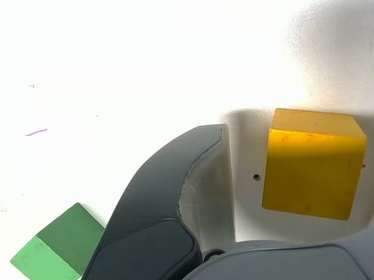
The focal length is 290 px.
Q1. Determine whether the plain yellow cube near (314, 163) is wider than 20 millimeters. (yes/no)
A1. Yes.

Q2. What distance separates the plain yellow cube near (314, 163) from the camera? Give it in mm.
A2. 129

